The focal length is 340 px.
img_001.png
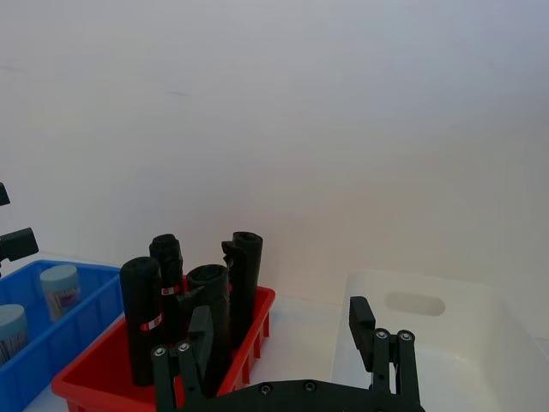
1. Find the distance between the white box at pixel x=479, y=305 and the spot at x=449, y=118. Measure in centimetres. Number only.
25.3
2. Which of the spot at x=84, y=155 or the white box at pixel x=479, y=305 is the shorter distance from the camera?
white box at pixel x=479, y=305
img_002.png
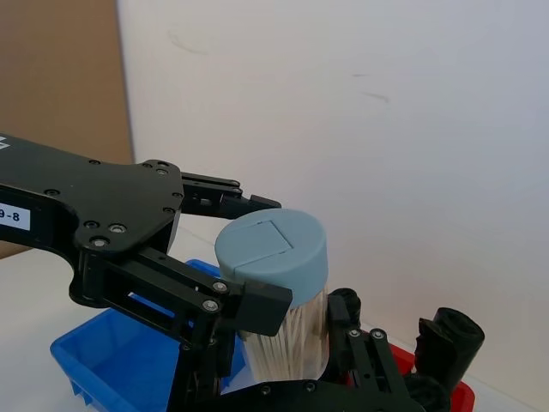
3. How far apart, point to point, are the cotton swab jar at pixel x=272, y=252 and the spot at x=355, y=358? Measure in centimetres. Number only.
5.1
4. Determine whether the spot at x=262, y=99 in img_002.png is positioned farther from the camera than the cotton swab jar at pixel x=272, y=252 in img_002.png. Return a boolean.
True
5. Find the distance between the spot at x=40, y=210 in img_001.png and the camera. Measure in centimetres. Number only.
73.6
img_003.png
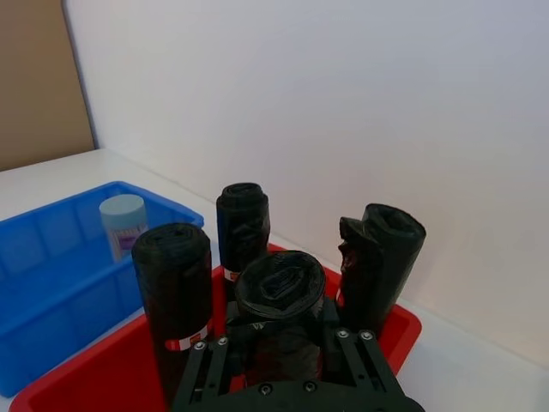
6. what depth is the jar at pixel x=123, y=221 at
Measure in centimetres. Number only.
37.8
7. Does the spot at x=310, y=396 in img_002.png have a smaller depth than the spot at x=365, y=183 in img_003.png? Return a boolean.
True
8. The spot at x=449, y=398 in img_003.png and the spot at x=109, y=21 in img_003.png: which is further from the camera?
spot at x=109, y=21 in img_003.png
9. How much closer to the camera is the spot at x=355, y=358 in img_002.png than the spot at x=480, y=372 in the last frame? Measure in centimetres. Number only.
18.3
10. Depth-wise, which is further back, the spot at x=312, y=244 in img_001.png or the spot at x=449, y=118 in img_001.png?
spot at x=312, y=244 in img_001.png
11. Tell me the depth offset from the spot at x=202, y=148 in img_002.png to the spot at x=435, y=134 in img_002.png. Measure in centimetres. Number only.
-26.1
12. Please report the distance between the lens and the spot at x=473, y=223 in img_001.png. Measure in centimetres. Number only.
48.8
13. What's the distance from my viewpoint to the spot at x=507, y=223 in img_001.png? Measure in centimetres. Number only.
47.4
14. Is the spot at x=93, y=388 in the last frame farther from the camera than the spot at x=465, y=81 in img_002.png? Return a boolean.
False
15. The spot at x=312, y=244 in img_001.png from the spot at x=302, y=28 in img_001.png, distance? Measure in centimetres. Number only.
33.3
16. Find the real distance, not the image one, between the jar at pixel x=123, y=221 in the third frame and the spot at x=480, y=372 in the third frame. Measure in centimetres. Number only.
39.1
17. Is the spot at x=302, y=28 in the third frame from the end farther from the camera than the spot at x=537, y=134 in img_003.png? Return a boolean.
True
